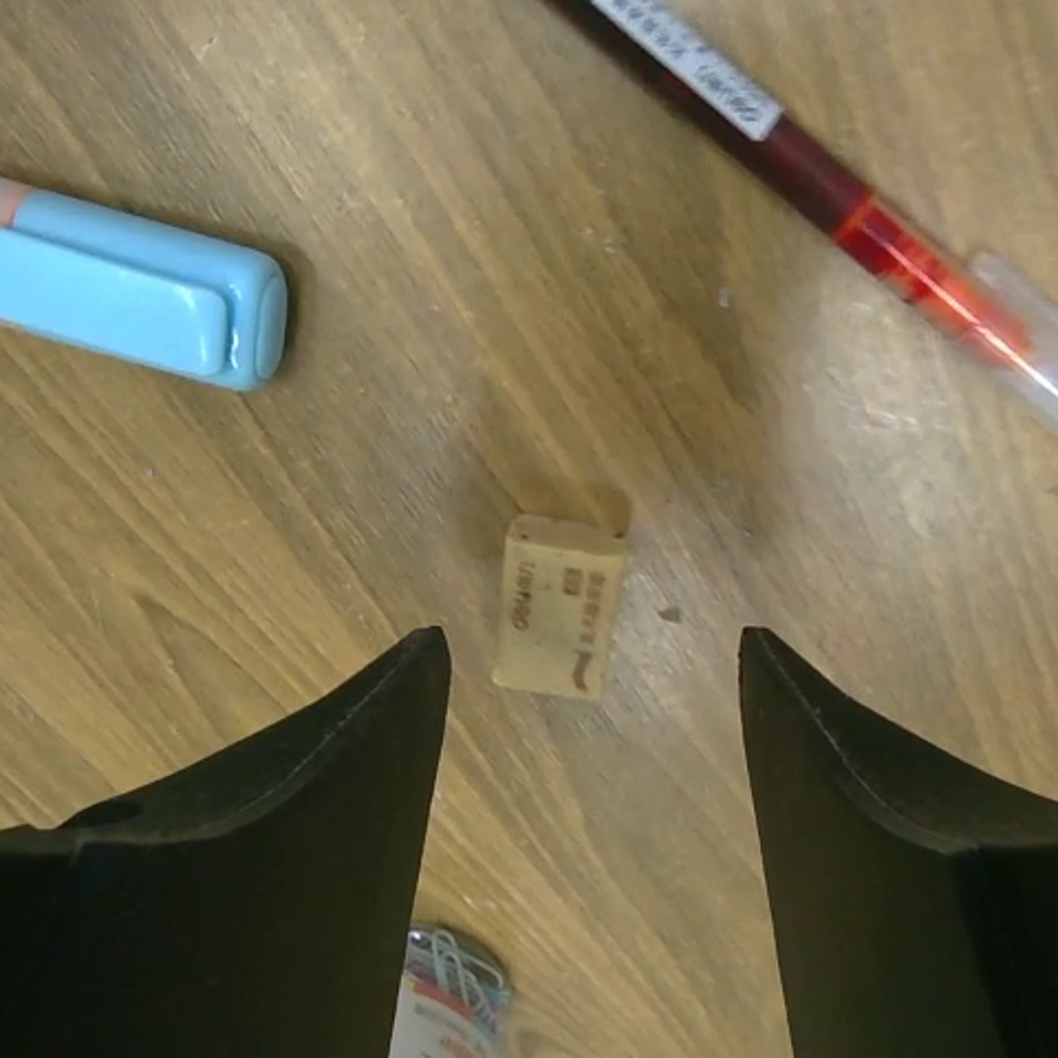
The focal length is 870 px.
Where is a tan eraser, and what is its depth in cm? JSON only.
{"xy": [563, 571], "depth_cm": 15.7}
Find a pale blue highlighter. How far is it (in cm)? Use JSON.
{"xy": [117, 285], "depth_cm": 13.3}
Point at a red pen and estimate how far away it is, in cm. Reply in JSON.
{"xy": [984, 307], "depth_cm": 13.5}
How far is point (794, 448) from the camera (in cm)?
15.6
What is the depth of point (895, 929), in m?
0.063
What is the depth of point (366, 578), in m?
0.174
